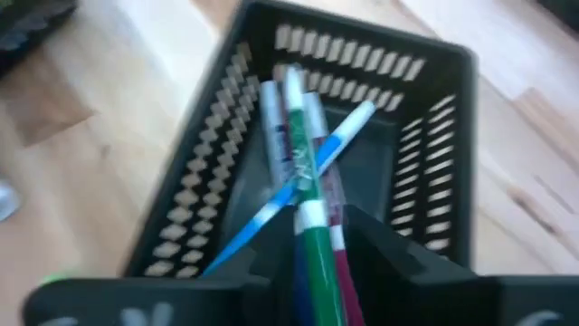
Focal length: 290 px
Robot, is the green marker @ (322, 279) under 2in from your finger tips?
A. Yes B. No
=> A. Yes
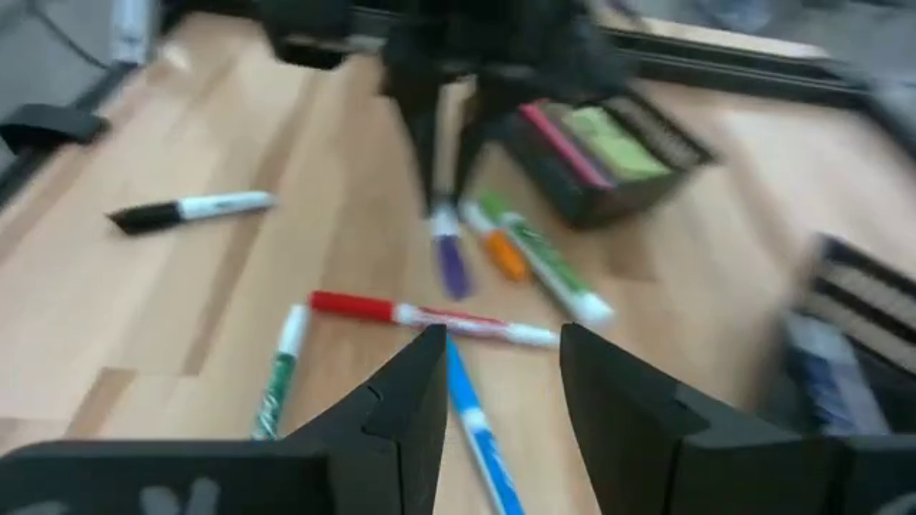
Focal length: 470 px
Robot, is the green marker @ (593, 314) under 10in from your finger tips?
A. Yes B. No
=> A. Yes
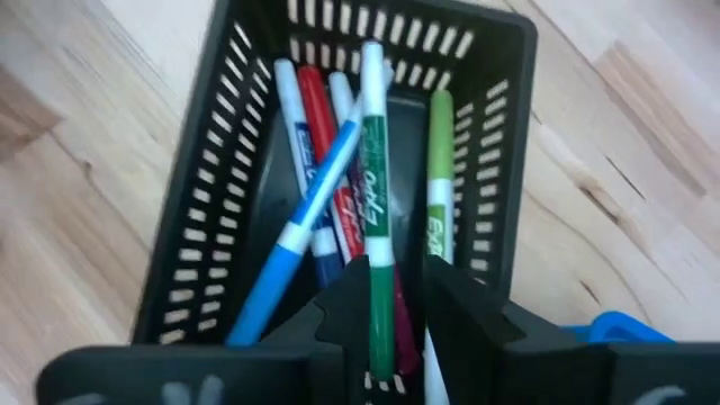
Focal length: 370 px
Robot, is the blue-capped white marker @ (294, 241) under 1in from your finger tips?
A. No B. Yes
=> A. No
